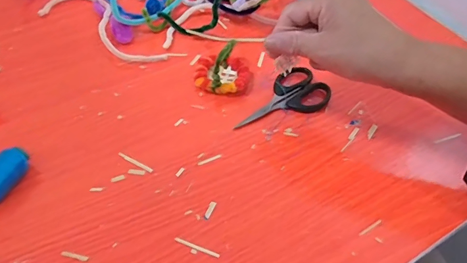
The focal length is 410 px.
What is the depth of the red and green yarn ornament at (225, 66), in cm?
45.0
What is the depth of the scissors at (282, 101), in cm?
43.4
